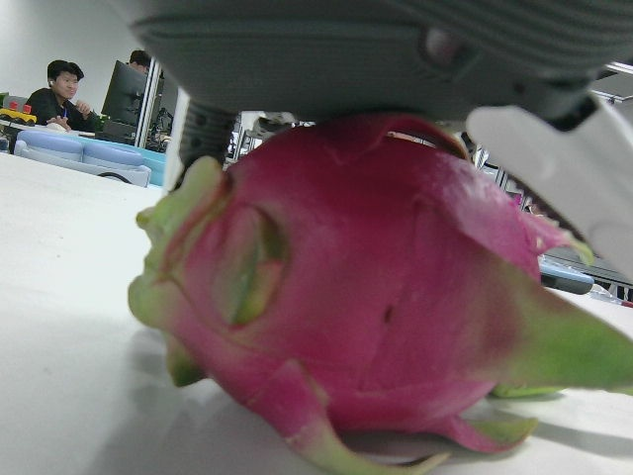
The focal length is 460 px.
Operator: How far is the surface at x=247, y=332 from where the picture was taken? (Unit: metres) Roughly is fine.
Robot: roughly 0.11 metres
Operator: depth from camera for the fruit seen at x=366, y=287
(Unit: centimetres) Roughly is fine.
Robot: roughly 11 centimetres
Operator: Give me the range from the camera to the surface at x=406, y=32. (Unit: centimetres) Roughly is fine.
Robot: roughly 7 centimetres
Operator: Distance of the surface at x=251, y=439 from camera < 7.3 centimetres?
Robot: no
